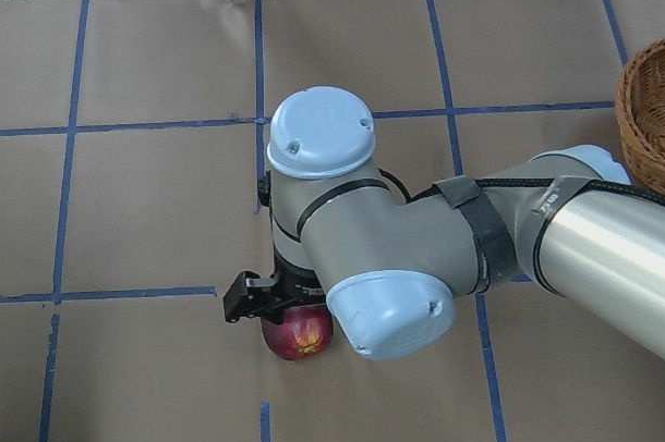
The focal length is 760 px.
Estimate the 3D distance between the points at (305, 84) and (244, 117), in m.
0.10
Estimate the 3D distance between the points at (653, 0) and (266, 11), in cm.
52.4
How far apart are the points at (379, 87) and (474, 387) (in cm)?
41.4
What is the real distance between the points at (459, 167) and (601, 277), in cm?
52.8
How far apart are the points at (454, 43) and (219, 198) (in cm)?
38.7
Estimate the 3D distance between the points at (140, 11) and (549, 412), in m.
0.76
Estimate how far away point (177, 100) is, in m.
1.00
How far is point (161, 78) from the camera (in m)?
1.02
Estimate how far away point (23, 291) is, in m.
0.90
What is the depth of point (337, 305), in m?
0.52
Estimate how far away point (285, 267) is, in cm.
67.3
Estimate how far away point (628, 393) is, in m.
0.81
